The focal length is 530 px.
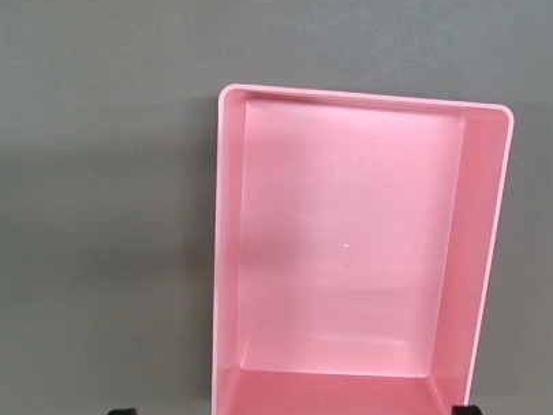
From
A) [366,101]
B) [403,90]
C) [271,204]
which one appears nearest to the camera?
[366,101]

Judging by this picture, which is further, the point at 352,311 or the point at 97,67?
the point at 352,311

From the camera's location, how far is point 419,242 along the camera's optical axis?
545 mm

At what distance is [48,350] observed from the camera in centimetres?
60.1

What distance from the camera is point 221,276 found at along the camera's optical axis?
1.605 feet

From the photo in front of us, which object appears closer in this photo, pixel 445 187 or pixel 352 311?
pixel 445 187

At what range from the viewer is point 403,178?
53.0cm

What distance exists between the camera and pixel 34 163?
0.551 meters

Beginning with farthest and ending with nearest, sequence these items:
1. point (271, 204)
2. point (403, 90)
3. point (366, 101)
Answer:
point (271, 204), point (403, 90), point (366, 101)

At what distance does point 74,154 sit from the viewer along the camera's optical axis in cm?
54.6

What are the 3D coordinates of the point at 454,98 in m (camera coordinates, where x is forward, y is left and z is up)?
(0.508, -0.175, 0.107)

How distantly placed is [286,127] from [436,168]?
157mm

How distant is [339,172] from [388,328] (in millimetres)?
183

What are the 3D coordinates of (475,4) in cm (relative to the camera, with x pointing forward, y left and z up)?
(48.6, -18.8, 19.2)

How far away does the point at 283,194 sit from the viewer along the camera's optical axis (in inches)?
21.38

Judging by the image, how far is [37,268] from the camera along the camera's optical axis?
0.578m

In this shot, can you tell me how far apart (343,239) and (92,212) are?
0.849 ft

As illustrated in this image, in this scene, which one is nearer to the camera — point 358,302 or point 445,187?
point 445,187

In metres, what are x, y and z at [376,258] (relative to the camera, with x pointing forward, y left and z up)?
(0.553, -0.106, -0.054)

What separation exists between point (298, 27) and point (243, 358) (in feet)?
1.161

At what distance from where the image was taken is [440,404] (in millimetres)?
538

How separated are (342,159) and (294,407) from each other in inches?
10.21

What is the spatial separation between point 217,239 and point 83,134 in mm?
187
